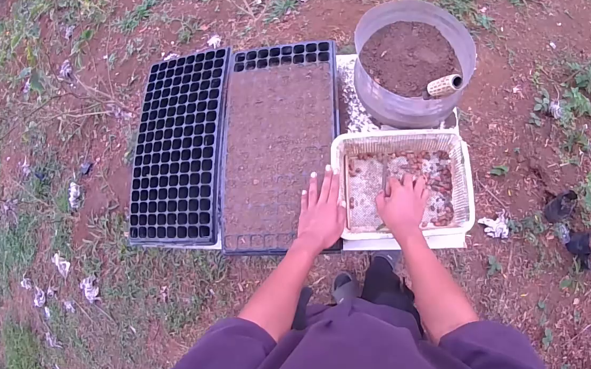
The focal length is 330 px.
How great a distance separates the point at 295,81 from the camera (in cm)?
77.3

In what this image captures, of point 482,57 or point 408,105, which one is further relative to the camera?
point 482,57

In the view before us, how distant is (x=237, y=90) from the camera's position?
803mm

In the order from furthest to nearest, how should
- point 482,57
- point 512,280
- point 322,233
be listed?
point 482,57 → point 512,280 → point 322,233

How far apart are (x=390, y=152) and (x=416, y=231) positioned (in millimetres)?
231

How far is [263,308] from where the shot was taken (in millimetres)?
412

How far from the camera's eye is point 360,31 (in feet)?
1.963

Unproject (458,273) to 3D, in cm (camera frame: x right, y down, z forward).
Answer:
(70.4, 38.6, 126.0)

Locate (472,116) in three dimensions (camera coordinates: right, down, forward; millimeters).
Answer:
(855, -350, 1410)

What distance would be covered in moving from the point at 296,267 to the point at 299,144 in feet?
1.036

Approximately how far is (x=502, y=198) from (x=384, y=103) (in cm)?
103.1

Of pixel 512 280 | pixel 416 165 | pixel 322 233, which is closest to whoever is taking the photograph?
pixel 322 233

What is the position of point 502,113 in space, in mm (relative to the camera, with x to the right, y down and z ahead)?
(1024, -382, 1382)

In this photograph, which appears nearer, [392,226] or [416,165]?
[392,226]

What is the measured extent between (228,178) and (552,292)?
4.903 feet

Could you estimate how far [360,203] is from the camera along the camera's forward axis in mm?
714

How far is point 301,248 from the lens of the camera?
549 mm

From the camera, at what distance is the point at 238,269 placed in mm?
1522

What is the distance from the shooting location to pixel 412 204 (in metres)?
0.578

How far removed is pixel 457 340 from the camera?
305 millimetres

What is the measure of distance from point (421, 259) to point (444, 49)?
46.7cm

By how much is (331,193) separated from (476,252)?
3.260 feet

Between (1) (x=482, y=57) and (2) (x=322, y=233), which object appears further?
(1) (x=482, y=57)
